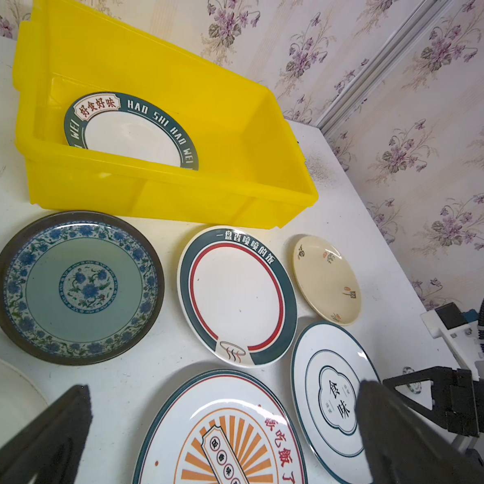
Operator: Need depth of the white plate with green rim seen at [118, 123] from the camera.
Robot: approx. 15.6 in
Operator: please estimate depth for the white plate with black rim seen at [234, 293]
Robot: approx. 14.3 in
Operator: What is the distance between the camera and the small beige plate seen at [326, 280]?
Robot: approx. 18.9 in
